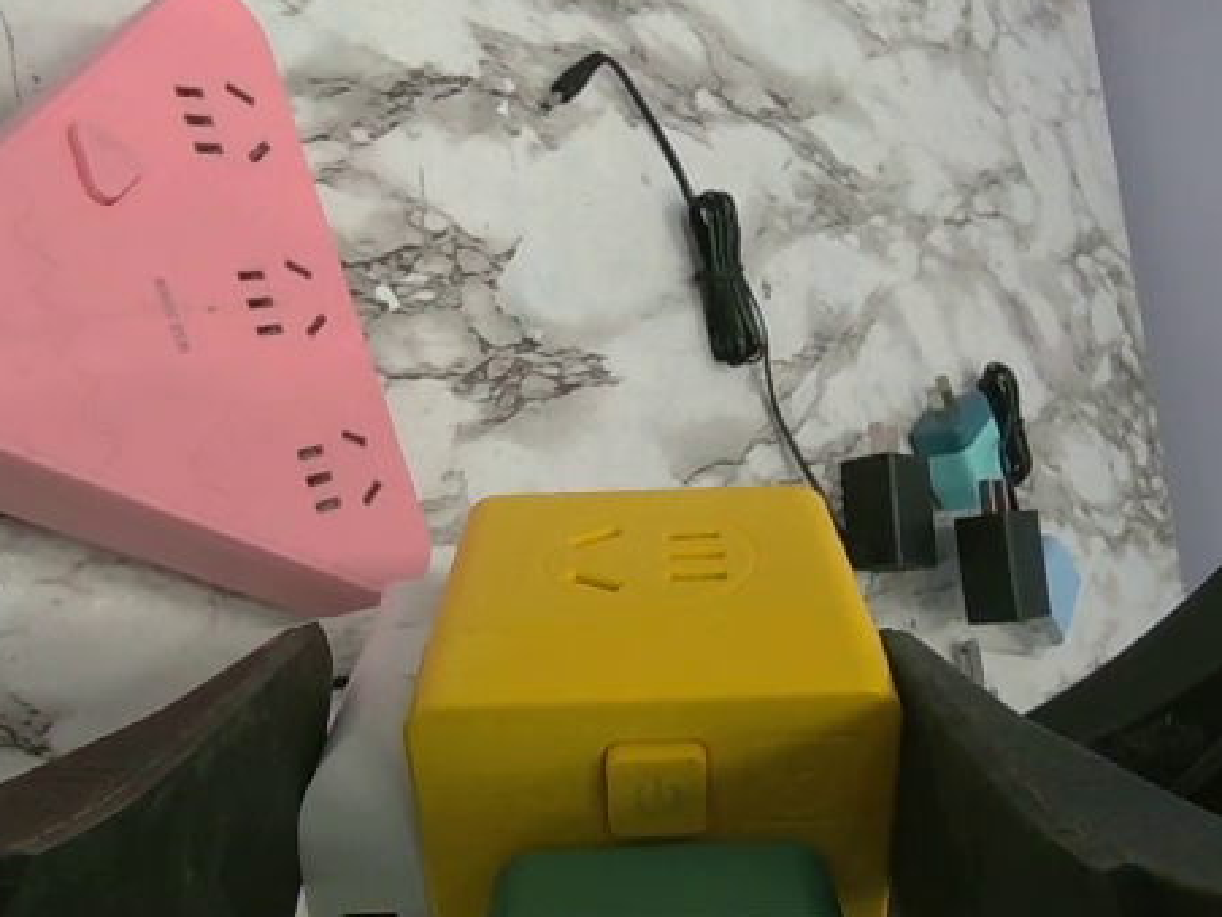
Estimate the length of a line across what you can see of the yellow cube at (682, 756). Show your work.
Physical size ≈ 5.5 cm
Edge pixels: (411, 771), (894, 745)
Apparent size = sqrt((894 - 411)^2 + (771 - 745)^2) = 484 px
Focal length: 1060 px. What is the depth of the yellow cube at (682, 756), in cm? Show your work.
Depth = focal length * physical size / apparent size = 1060 * 5.5 / 484 = 12.0 cm
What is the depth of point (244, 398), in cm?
23.1
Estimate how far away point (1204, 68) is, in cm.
75.6
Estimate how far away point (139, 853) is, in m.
0.09
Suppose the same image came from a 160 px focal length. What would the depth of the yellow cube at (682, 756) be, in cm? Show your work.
Depth = focal length * physical size / apparent size = 160 * 5.5 / 484 = 1.8 cm
